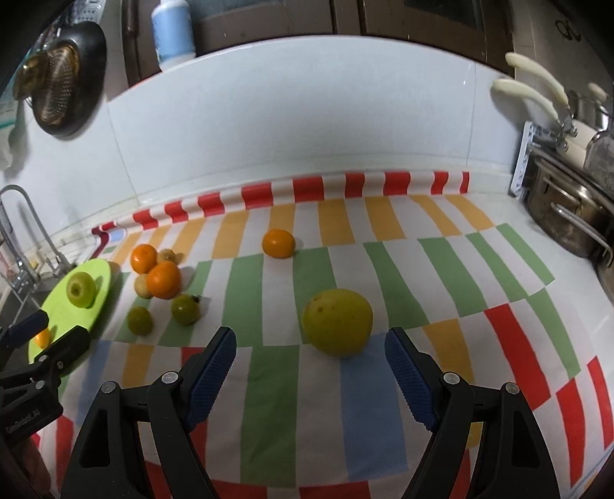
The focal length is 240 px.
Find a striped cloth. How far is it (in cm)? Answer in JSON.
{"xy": [299, 422], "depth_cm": 13.3}
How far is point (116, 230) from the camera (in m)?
0.340
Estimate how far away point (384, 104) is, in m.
0.270
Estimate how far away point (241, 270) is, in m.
0.250
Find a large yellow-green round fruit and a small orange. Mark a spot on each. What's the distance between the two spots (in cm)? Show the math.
Large yellow-green round fruit: at (337, 318), depth ~ 14.4 cm
Small orange: at (278, 243), depth ~ 24.5 cm
Offset in the image plane ~ 7.4 cm
Depth offset = 24.5 - 14.4 = 10.1 cm
Straight-line distance = sqrt(offset in the image plane**2 + depth offset**2) = sqrt(7.4**2 + 10.1**2) = 12.5 cm
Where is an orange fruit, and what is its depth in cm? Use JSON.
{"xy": [163, 279], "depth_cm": 20.9}
